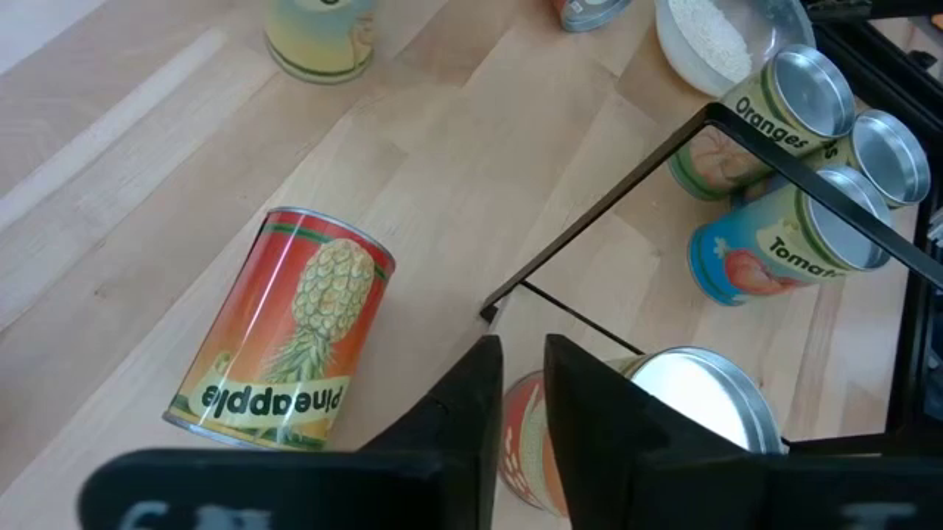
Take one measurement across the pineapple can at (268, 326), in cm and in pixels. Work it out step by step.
True size ≈ 6.1 cm
Endpoints: (221, 308), (357, 362)
Size in pixels = sqrt((357 - 221)^2 + (362 - 308)^2) = 146 px
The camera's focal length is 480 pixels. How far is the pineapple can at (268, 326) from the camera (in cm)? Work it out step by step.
Depth = focal length * true size / size in pixels = 480 * 6.1 / 146 = 20.1 cm
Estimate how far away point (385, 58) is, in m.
0.321
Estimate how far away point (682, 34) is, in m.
0.377
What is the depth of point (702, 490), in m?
0.044
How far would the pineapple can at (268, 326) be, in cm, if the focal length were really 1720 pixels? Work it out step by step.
Depth = focal length * true size / size in pixels = 1720 * 6.1 / 146 = 71.9 cm
